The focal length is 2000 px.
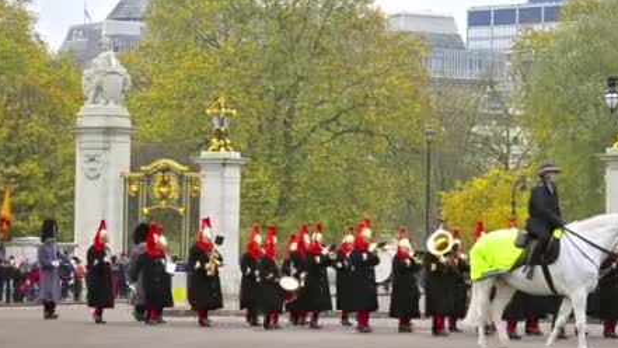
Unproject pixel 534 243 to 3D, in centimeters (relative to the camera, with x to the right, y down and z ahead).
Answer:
(268, 82, 2372)

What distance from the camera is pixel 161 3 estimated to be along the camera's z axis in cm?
6560

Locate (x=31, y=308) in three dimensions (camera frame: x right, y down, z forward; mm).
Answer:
(-6120, 2952, 44171)

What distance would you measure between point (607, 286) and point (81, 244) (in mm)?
19602

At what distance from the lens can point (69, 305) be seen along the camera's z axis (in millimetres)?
46822

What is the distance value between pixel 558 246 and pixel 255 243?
33.1ft

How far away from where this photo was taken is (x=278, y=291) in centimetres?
3242

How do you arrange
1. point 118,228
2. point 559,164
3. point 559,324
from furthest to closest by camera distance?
point 559,164 → point 118,228 → point 559,324

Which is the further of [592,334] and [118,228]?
[118,228]

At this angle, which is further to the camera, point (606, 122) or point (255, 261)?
point (606, 122)

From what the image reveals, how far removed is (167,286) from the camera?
110 ft

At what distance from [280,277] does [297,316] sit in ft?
3.72

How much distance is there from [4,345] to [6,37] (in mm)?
42829

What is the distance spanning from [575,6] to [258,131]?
15.2 meters

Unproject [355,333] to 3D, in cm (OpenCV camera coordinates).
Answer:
(72, 248, 3119)

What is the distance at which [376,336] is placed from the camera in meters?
30.0

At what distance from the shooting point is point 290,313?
1335 inches

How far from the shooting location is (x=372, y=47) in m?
65.3

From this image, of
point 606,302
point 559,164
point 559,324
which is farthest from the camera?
point 559,164

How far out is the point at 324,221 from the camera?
62409mm

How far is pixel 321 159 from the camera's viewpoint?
61811 mm

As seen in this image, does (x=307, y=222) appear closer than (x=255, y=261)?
No

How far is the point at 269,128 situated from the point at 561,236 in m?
39.0
